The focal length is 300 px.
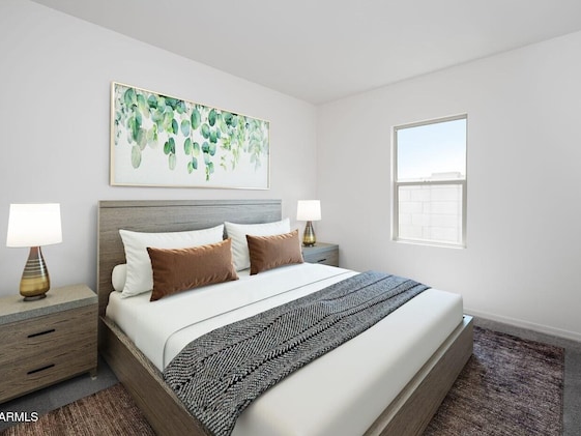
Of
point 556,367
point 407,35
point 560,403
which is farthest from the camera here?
point 407,35

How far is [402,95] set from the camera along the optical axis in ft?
11.5

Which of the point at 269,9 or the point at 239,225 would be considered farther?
the point at 239,225

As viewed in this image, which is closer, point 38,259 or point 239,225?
point 38,259

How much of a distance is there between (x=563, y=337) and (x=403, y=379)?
7.17 ft

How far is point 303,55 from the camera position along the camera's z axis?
2888 millimetres

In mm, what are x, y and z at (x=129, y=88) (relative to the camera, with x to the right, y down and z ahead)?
(-1357, -1096, 2587)

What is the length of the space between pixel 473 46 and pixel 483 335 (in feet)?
8.48

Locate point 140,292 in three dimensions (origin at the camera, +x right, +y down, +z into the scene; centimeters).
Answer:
(-109, 54, 222)

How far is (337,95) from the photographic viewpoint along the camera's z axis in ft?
13.1

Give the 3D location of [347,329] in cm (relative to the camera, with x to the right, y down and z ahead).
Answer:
(31, 60, 161)

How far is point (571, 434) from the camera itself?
152cm

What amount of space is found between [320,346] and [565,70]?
3083 mm

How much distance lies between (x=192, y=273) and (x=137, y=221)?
2.57 ft

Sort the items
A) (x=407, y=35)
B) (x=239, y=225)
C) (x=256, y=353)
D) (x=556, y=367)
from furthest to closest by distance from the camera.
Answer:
(x=239, y=225)
(x=407, y=35)
(x=556, y=367)
(x=256, y=353)

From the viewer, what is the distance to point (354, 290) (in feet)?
7.19

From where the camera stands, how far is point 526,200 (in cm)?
273

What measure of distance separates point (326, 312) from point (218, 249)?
107 cm

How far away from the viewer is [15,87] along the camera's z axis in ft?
6.92

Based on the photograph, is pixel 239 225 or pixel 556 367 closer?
pixel 556 367

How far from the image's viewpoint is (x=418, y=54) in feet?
9.31

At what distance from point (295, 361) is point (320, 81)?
3.14 meters

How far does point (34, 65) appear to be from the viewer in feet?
7.12
